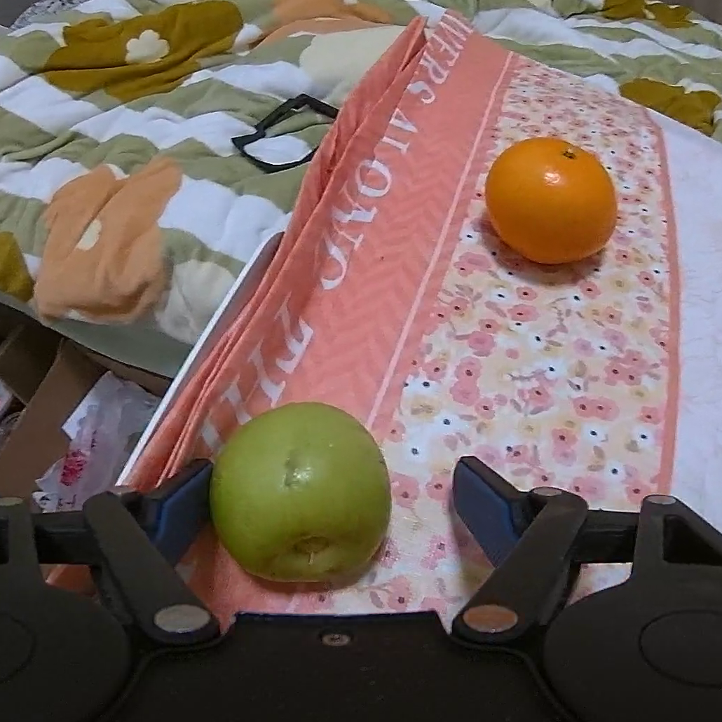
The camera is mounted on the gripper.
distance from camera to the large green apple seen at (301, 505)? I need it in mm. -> 127 mm
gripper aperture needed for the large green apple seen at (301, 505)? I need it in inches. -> 1.9 in
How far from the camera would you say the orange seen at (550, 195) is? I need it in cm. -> 18.9 cm
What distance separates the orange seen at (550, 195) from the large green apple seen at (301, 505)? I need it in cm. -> 15.1 cm
